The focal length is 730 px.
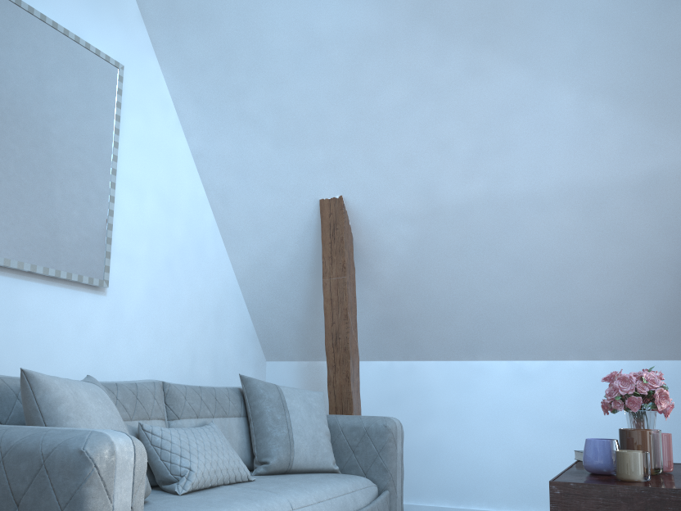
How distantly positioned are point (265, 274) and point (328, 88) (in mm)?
1368

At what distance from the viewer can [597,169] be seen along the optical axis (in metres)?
3.72

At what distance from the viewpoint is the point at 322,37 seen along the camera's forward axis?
382cm

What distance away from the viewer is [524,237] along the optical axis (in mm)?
4036

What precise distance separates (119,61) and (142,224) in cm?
87

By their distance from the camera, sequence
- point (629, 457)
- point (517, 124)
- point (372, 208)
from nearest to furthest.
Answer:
point (629, 457) → point (517, 124) → point (372, 208)

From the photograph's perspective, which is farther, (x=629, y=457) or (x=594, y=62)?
(x=594, y=62)

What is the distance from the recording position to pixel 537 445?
170 inches

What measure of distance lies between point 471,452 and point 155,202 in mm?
2427

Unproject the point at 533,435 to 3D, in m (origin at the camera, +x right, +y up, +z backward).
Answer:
(1.16, -1.08, -4.35)

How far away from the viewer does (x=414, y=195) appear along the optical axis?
411cm

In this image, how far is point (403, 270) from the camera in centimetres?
439

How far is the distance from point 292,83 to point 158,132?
83 cm

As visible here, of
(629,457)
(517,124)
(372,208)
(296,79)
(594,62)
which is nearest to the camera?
(629,457)

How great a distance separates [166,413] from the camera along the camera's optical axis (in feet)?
10.1

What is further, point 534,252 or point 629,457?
point 534,252

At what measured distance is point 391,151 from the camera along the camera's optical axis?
402cm

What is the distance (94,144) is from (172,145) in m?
0.71

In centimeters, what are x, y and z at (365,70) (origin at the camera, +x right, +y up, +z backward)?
(13, 97, -383)

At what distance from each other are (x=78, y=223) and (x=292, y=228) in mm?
1397

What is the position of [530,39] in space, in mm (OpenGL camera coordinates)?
(908, 1028, -3503)

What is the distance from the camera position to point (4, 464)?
5.82 feet

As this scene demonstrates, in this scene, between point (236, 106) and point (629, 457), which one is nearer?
point (629, 457)
